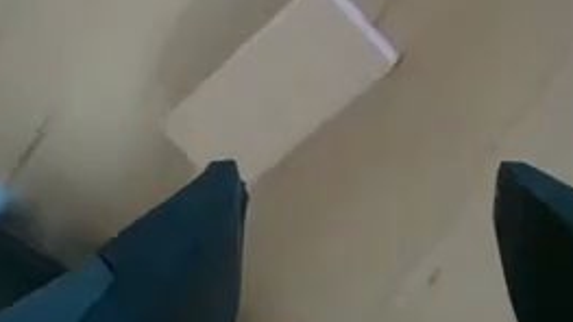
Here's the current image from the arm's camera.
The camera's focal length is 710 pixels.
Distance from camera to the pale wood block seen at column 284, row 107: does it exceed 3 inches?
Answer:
yes
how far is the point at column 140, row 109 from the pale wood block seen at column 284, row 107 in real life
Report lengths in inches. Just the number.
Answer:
1.7
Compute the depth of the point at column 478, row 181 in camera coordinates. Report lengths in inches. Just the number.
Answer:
7.9
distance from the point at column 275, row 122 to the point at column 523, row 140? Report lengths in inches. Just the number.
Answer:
2.7
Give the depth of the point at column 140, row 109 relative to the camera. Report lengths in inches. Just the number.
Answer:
8.2
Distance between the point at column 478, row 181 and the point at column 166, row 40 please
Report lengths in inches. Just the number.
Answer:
3.8
